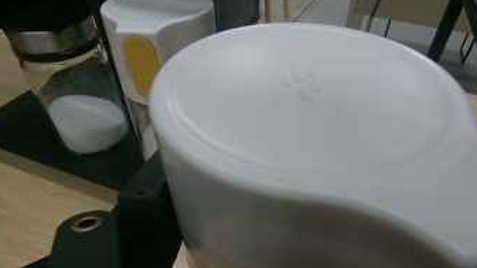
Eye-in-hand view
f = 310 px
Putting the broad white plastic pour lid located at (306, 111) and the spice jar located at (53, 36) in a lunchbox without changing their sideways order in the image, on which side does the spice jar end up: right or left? left
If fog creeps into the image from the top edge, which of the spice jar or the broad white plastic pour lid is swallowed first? the spice jar
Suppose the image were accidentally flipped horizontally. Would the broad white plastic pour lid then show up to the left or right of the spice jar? left
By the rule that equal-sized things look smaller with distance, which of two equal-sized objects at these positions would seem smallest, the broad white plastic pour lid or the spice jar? the spice jar
